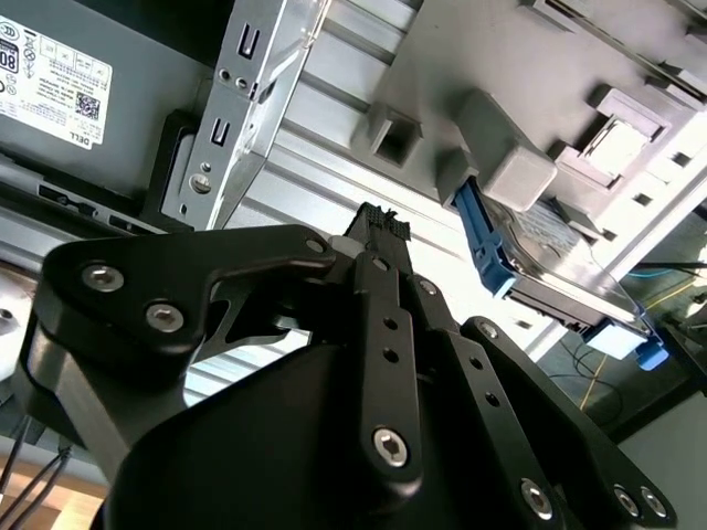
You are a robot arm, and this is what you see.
[request] Seen from the camera, which is farther off, pixel (123, 267) or pixel (466, 171)? Answer in a sentence.
[reply] That's pixel (466, 171).
[request] What's the depth to pixel (597, 212)? Tell me briefly.
[reply] 14.5 inches or so.
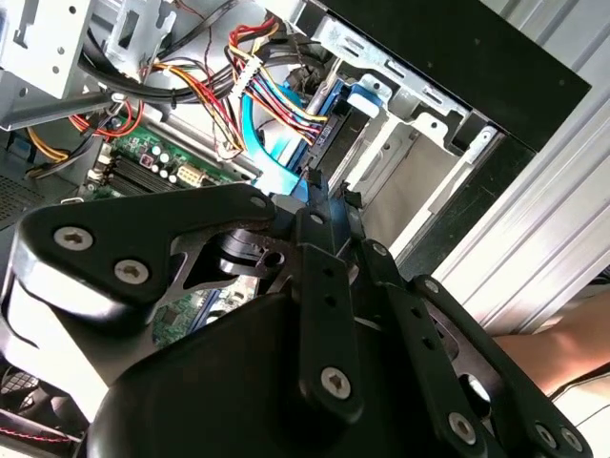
[request] Seen from the camera, which is farther off, pixel (15, 102) or pixel (573, 58)? Answer in a sentence.
[reply] That's pixel (573, 58).
[request] What's the depth to pixel (221, 270)? Tell me briefly.
[reply] 4.3 inches or so.
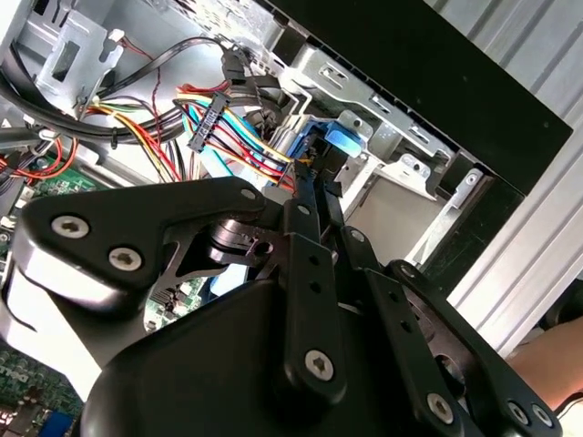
[request] Seen from the camera, which is farther off, pixel (410, 228) or pixel (557, 177)? Answer in a sentence.
[reply] That's pixel (557, 177).
[request] What's the depth to pixel (558, 125)? Tell me briefly.
[reply] 6.2 inches or so.
